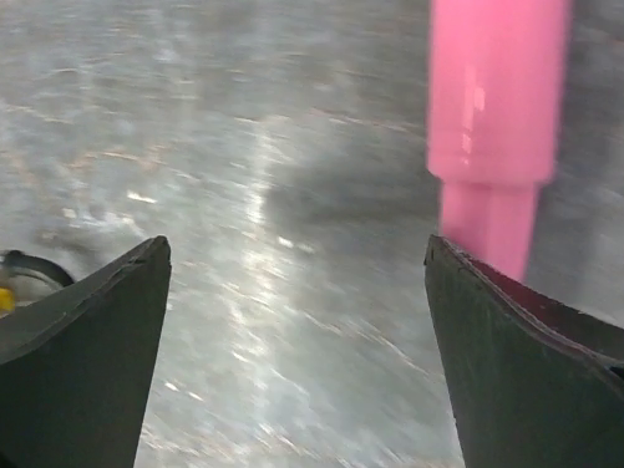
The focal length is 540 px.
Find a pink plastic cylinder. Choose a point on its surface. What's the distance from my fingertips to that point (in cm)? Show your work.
Where the fingertips would meet: pixel (297, 248), depth ≈ 14.9 cm
Pink plastic cylinder: pixel (498, 47), depth ≈ 13.7 cm
Ahead = object depth − fingertip depth = 13.7 − 14.9 = -1.2 cm
Right of the fingertips ≈ 5.2 cm
Down from the fingertips ≈ -5.3 cm
Total distance = √(ahead² + right² + down²) = √((-1.2)² + 5.2² + (-5.3)²) = 7.5 cm
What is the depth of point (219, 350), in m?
0.198
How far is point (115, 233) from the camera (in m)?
0.205
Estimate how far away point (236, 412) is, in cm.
20.0
